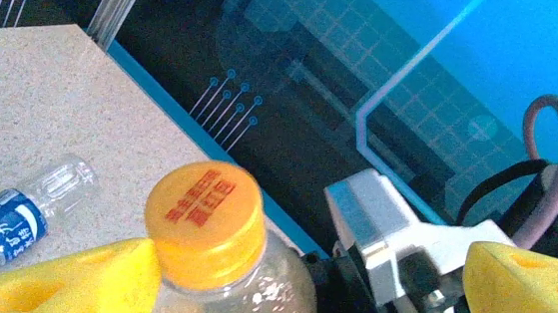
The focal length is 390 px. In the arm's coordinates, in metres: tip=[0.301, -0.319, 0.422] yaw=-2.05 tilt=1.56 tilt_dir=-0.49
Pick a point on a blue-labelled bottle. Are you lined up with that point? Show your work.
Blue-labelled bottle: pixel (26, 211)
Where the gripper would land, going straight down: below the picture
Error right in the picture ~ -0.108 m
Error up in the picture ~ 0.234 m
Picture right, in the arm's axes = (cos(yaw), sin(yaw)) = (cos(-2.05), sin(-2.05)) = (-0.461, -0.887)
Picture up, in the arm's axes = (-sin(yaw), cos(yaw)) = (0.887, -0.461)
Move = error right * picture right + error up * picture up = -0.108 * (-0.461, -0.887) + 0.234 * (0.887, -0.461) = (0.257, -0.012) m
Target = tip + move = (0.301, -0.319) + (0.257, -0.012) = (0.558, -0.331) m
Length of the move = sqrt(0.257**2 + (-0.012)**2) = 0.257 m
Lined up (within 0.02 m)? 0.257 >= 0.02, so no
